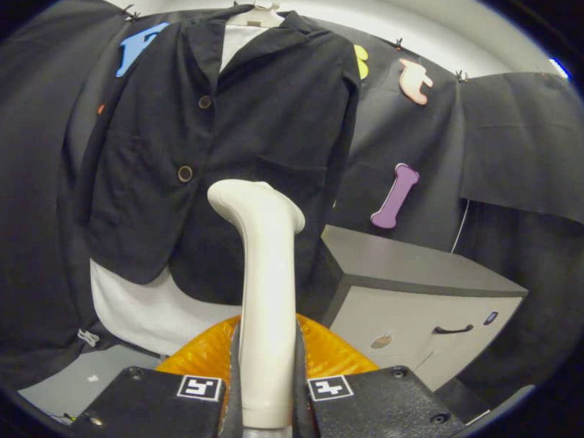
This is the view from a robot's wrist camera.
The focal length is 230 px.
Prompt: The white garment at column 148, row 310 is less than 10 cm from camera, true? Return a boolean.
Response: false

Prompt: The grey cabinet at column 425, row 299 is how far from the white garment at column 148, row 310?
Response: 42.8 cm

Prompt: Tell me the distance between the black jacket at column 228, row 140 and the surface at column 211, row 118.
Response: 4.7 cm

